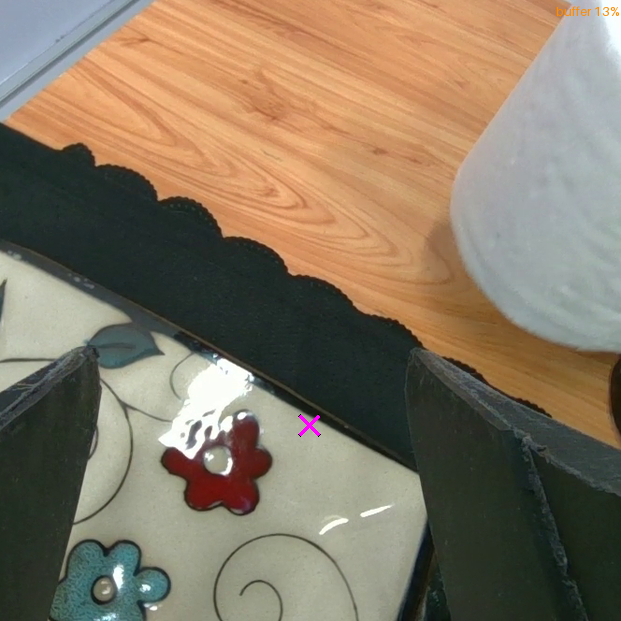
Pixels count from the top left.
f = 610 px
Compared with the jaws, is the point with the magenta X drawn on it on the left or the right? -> right
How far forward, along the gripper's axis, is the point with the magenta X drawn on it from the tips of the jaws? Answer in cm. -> 2.8
